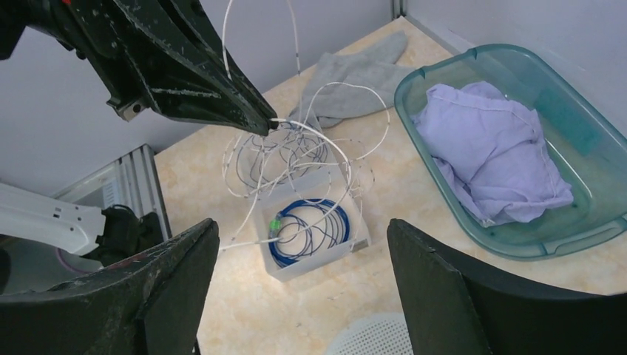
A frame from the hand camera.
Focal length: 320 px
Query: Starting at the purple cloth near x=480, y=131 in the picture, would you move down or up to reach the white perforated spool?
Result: down
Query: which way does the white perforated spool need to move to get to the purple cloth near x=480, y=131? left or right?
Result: right
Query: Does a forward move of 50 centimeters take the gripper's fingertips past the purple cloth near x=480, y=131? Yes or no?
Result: yes
